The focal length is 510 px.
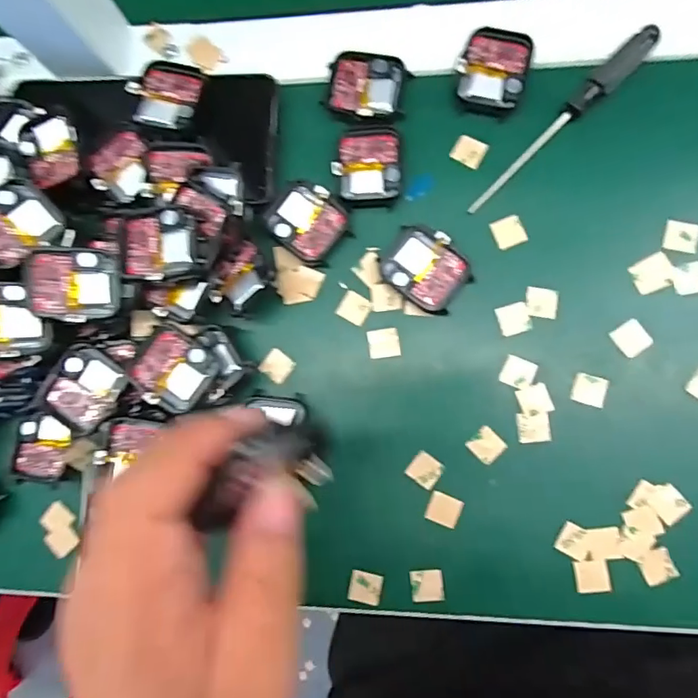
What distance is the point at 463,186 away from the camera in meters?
0.282

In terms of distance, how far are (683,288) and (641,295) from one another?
2.1 cm

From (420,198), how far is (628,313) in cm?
12.6

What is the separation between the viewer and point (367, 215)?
283 millimetres

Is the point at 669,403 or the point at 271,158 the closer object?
the point at 669,403

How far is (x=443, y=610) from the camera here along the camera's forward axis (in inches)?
10.30

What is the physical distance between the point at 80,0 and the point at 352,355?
23.8 centimetres

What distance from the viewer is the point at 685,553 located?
25.0cm

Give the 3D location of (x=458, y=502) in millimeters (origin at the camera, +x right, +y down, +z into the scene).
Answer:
(58, 81, 267)

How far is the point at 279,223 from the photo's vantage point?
28.4cm

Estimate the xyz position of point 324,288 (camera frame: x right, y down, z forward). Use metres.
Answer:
(-0.014, -0.034, 0.286)

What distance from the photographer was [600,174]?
10.69 inches

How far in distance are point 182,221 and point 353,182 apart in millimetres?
95

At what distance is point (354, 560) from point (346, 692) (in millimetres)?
191

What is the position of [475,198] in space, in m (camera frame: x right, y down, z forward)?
(0.070, -0.083, 0.279)

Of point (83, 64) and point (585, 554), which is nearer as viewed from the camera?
point (585, 554)

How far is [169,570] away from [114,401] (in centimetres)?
15.4

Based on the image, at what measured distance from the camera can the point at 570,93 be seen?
273mm

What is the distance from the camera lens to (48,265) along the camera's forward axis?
0.837ft

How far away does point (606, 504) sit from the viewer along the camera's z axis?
0.257 metres
